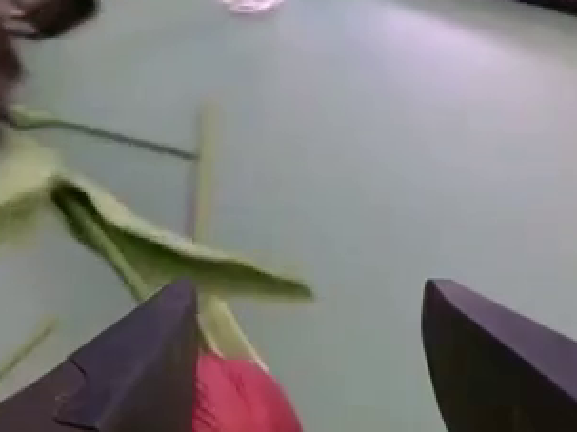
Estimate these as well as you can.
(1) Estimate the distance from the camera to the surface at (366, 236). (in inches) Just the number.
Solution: 13.8
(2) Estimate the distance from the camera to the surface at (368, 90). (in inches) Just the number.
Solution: 17.5
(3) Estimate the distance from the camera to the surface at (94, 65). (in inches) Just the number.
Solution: 22.8
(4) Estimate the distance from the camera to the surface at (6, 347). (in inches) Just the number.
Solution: 14.1
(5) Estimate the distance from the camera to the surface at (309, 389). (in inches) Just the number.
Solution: 11.6
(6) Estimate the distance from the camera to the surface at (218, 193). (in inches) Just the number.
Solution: 16.0
